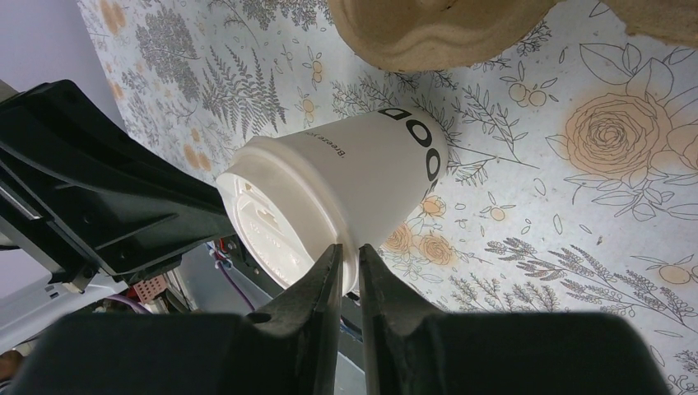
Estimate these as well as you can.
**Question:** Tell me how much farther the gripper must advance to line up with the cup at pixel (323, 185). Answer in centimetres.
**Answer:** Approx. 1.7 centimetres.

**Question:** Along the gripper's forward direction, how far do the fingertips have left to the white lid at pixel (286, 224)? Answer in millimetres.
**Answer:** Approx. 6 millimetres.

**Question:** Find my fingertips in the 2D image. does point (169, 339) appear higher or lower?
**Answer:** Lower.

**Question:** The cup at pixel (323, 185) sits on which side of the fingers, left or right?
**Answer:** Left.

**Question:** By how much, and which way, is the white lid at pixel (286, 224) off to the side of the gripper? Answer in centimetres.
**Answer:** Left: 2.6 centimetres.

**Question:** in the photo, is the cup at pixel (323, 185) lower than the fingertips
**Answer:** No.

